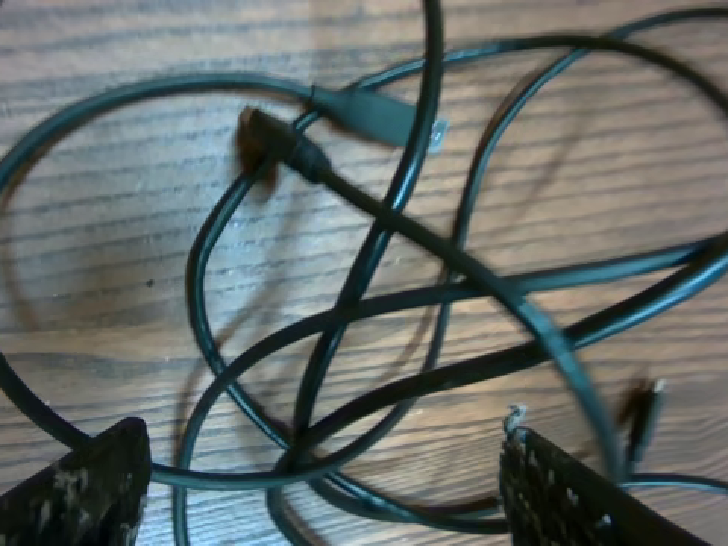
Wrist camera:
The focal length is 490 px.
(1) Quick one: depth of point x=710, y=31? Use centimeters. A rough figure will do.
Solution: I'd say 24 centimeters.
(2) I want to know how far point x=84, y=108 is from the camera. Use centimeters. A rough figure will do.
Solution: The depth is 14 centimeters.
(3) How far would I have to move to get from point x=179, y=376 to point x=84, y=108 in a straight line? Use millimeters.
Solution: 85 millimeters
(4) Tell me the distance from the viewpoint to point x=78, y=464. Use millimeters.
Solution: Its depth is about 69 millimeters.
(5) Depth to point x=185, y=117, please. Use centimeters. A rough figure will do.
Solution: That's 15 centimeters.
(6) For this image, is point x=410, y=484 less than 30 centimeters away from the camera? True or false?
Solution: true
